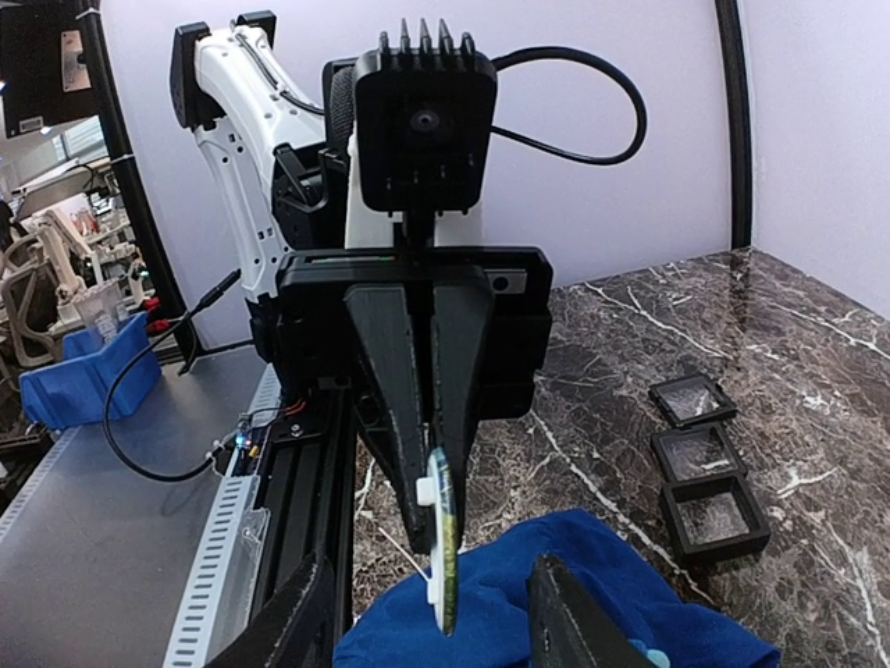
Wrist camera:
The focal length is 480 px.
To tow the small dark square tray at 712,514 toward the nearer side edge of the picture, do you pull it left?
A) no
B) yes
A)
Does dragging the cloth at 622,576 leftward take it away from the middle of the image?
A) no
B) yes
A)
